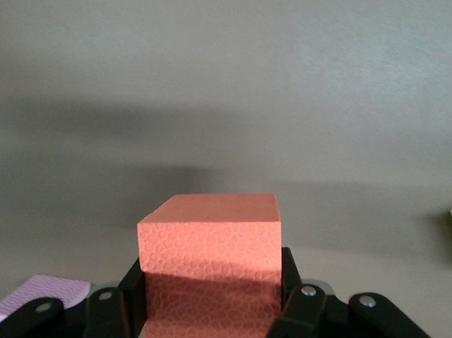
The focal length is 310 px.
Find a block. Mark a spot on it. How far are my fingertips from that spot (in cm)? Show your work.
Where the fingertips would meet: at (217, 259), depth ≈ 16.4 cm
Block: at (209, 247), depth ≈ 12.3 cm
Forward = object depth − fingertip depth = 12.3 − 16.4 = -4.1 cm
Right of the fingertips ≈ 0.0 cm
Down from the fingertips ≈ -2.0 cm
Distance = √(forward² + right² + down²) = √((-4.1)² + 0.0² + (-2.0)²) = 4.6 cm
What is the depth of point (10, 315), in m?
0.100
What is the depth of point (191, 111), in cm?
28.1
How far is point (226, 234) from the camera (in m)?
0.123
